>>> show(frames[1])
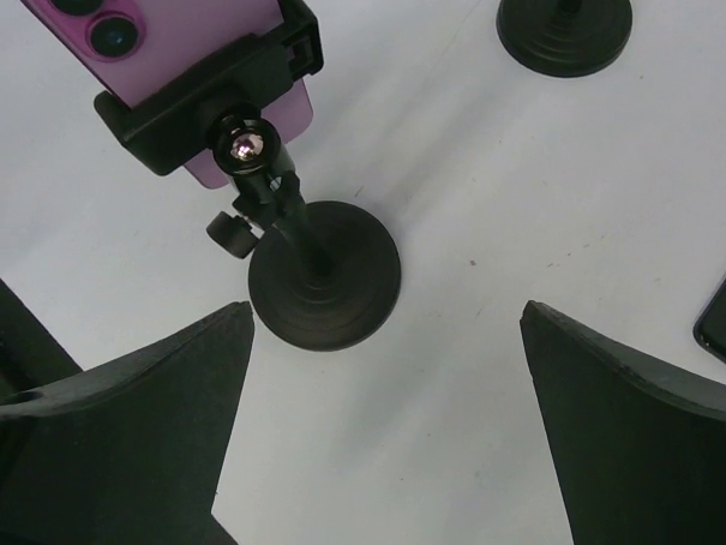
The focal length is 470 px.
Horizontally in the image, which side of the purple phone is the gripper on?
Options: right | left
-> right
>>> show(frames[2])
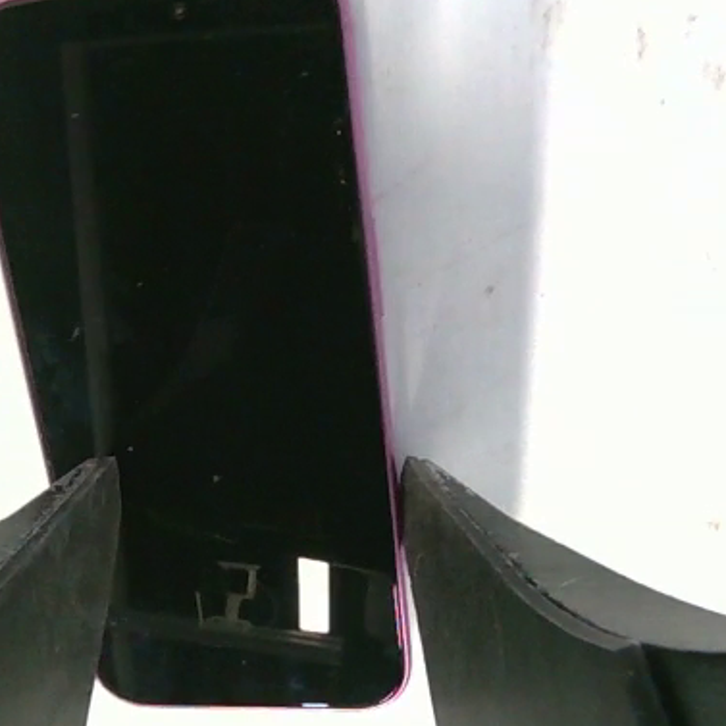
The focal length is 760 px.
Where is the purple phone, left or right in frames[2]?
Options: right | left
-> left
